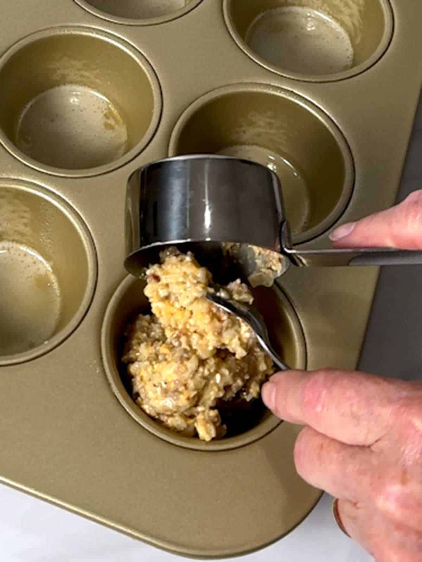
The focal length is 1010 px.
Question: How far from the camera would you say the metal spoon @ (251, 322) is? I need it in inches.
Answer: It's 14in away.

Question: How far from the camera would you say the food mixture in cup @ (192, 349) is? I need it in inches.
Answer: It's 14in away.

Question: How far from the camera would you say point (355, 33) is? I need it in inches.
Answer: It's 19in away.

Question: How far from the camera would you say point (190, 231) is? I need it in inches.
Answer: It's 14in away.

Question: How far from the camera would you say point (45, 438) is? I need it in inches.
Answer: It's 14in away.

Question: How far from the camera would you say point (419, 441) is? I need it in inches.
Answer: It's 11in away.

